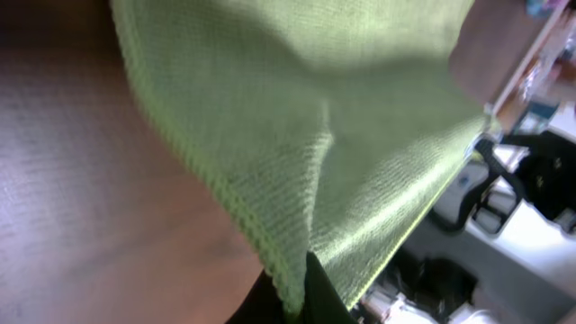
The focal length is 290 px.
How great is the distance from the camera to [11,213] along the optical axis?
88 millimetres

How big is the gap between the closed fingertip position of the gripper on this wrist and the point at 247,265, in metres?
0.148

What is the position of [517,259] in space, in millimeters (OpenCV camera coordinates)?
(2179, 934, 2773)

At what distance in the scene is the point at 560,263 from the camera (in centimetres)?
259.5

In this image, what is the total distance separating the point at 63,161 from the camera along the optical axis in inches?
3.60

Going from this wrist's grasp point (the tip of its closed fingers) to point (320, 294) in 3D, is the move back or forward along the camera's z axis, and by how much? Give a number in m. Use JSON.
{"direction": "back", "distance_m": 0.030}

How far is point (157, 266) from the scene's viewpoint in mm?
152

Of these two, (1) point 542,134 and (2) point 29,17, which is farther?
(1) point 542,134

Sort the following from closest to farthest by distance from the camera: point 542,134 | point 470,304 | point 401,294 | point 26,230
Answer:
1. point 26,230
2. point 542,134
3. point 470,304
4. point 401,294

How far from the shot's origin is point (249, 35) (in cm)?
10.9

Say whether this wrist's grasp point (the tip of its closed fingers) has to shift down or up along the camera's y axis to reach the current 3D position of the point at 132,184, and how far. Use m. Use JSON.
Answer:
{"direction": "up", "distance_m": 0.025}

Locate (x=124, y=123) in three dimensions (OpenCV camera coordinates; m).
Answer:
(-0.057, -0.013, 0.099)

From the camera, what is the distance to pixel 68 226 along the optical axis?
10.4cm

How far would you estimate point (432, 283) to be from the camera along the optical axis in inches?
17.29

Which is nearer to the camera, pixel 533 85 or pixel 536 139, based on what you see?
pixel 536 139

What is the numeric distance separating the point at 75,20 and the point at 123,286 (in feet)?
0.396

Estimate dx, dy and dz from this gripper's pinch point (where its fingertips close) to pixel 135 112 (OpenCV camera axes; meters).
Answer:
(-0.052, -0.051, 0.005)

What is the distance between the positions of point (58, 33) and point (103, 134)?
32 millimetres

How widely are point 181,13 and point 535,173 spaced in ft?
1.055

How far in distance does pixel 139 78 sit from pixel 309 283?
7.3 cm

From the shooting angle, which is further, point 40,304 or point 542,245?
point 542,245

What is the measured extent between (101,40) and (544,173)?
13.43 inches

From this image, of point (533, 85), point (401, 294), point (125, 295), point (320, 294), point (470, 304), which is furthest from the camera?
point (533, 85)

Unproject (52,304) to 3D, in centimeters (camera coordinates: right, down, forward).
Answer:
(-9.6, 5.7, 11.7)

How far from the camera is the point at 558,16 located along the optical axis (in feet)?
3.308

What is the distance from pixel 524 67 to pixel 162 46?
4.296 feet

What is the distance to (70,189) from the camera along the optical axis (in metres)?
0.098
